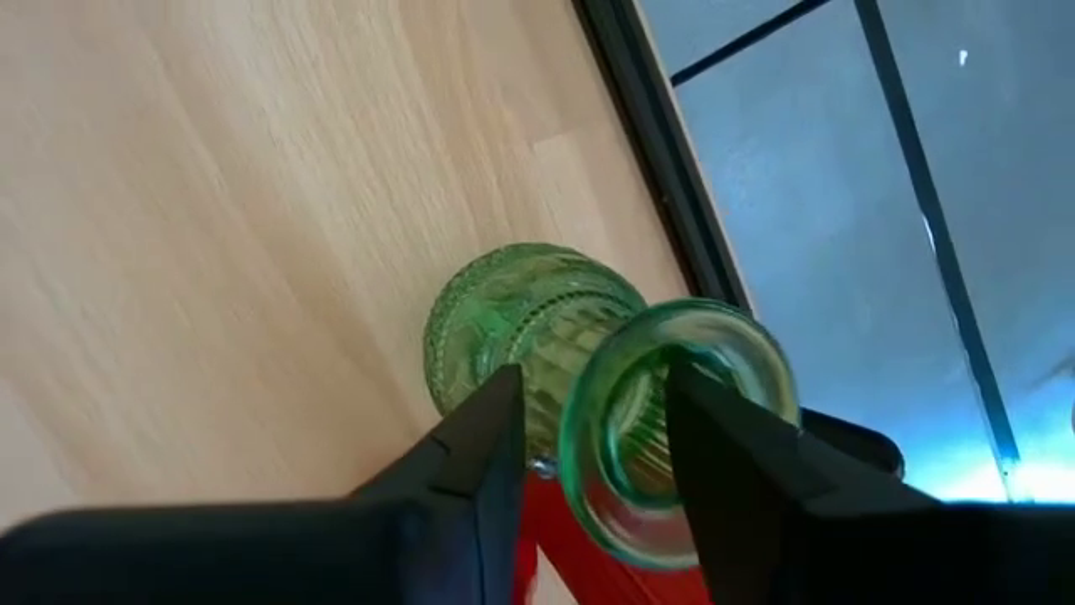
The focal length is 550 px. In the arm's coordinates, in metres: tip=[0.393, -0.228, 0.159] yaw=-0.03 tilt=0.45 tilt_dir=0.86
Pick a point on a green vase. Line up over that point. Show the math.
Green vase: pixel (540, 310)
Going straight down, the gripper lands at: (591, 396)
Offset right in the image ≈ 0.004 m
Offset up in the image ≈ 0.016 m
Image right, in the arm's axes = (cos(yaw), sin(yaw)) = (cos(-0.03), sin(-0.03)) = (1.000, -0.030)
Image up, in the arm's axes = (-sin(yaw), cos(yaw)) = (0.030, 1.000)
Move = offset right · image right + offset up · image up = 0.004 · (1.000, -0.030) + 0.016 · (0.030, 1.000) = (0.004, 0.016) m
Goal = tip + move = (0.393, -0.228) + (0.004, 0.016) = (0.397, -0.212) m
Length of the move = √(0.004² + 0.016²) = 0.016 m
Lined up before moving (within 0.02 m)? 0.016 < 0.02, so yes
